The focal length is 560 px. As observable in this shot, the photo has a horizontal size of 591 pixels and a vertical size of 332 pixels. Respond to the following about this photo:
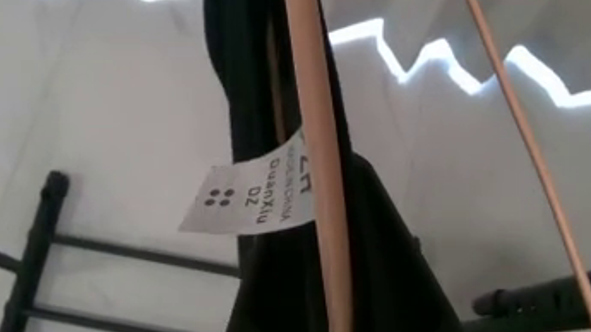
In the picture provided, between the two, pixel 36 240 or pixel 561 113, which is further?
pixel 561 113

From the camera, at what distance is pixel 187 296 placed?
1041 mm

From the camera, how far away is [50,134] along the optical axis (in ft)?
3.617

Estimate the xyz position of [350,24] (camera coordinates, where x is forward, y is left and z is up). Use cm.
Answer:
(117.6, -11.3, 29.8)

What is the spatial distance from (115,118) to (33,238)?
28.8 cm

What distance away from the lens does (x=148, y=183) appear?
1095 millimetres

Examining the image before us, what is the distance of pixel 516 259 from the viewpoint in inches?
44.05

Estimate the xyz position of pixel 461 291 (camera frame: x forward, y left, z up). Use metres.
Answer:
(1.095, -0.325, -0.249)

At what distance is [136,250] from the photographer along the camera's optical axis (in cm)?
105.2

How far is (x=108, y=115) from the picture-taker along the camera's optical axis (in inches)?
44.33

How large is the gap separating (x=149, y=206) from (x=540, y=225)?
793 mm

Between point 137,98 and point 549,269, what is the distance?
35.74 inches

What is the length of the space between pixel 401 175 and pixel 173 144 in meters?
0.473

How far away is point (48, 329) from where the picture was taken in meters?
0.990

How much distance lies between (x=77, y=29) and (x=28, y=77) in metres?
0.147

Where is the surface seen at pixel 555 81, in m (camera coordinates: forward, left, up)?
(1.216, -0.561, 0.183)

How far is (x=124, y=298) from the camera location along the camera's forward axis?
102.5 centimetres

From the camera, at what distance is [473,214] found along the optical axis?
3.744 feet

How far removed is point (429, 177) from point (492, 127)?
18.1 cm
